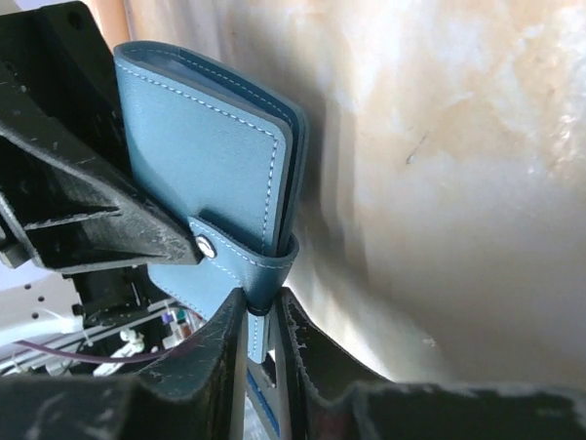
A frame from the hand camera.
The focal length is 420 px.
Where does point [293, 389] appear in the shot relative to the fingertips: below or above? below
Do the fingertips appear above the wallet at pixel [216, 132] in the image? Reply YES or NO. NO
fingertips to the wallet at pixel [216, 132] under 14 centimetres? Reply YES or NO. YES
